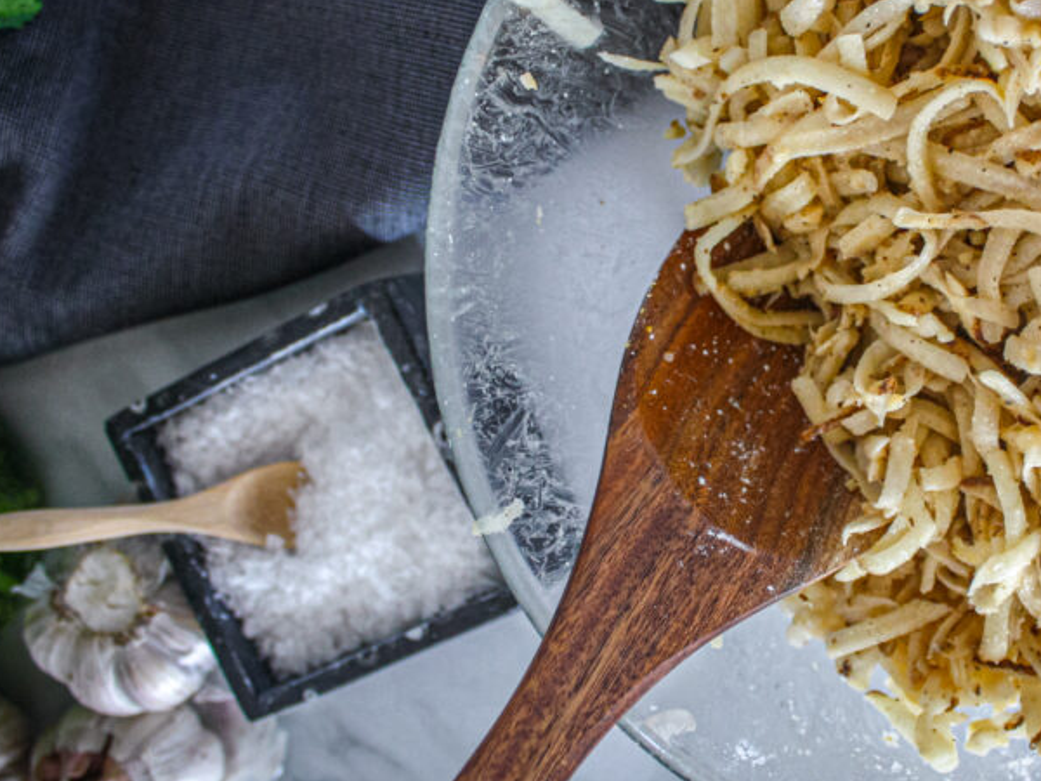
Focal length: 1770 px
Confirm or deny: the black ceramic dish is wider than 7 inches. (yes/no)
No.
